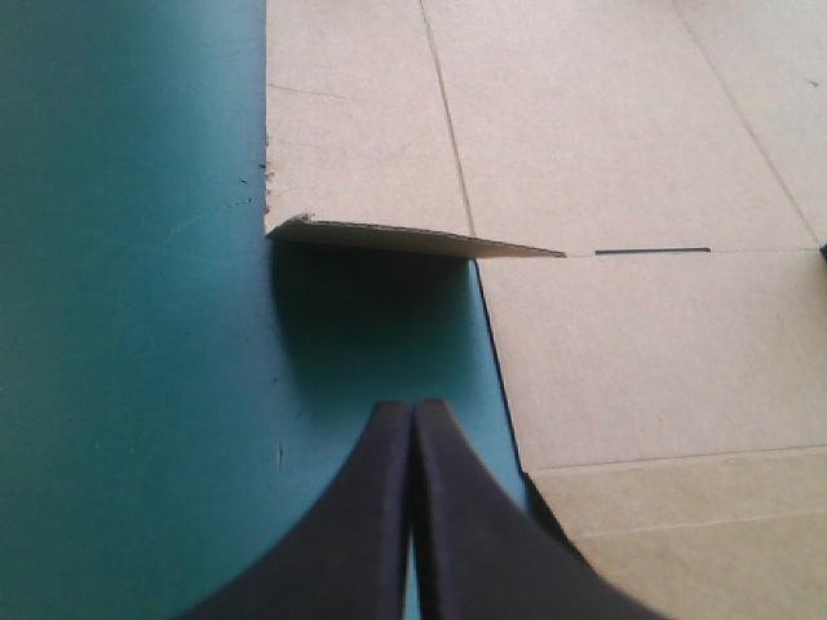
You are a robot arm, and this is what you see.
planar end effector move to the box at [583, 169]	Right: 9 centimeters, up: 1 centimeter.
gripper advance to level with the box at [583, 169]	23 centimeters.
